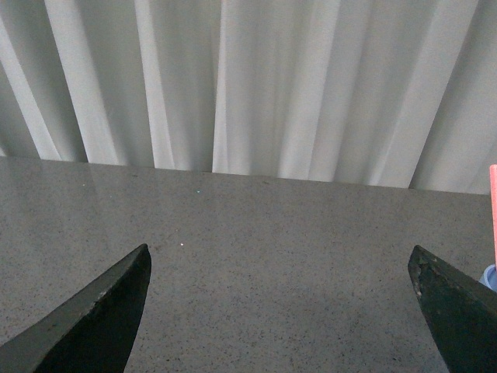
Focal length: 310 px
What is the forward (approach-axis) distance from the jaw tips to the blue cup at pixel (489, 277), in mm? 156
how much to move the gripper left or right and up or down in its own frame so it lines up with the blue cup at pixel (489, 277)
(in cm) right: 24.5, down: 17.1
